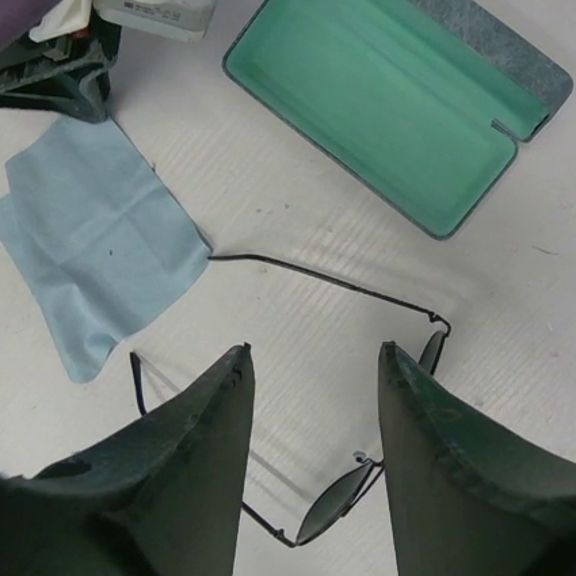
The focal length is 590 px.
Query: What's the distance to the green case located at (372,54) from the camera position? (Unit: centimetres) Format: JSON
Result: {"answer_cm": 32.8}
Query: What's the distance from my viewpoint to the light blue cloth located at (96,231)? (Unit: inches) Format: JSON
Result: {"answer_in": 14.1}
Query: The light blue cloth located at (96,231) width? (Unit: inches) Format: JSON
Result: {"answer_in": 4.3}
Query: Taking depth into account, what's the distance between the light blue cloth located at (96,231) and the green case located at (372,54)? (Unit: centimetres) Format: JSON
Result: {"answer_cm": 19.4}
